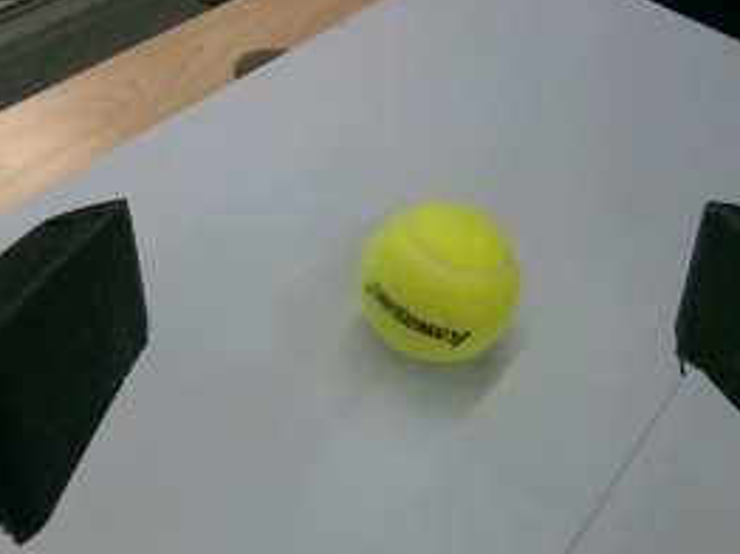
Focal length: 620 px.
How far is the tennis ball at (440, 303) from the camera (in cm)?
24.7
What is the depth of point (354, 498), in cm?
23.6
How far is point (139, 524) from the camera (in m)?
0.225
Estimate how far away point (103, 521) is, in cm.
22.4
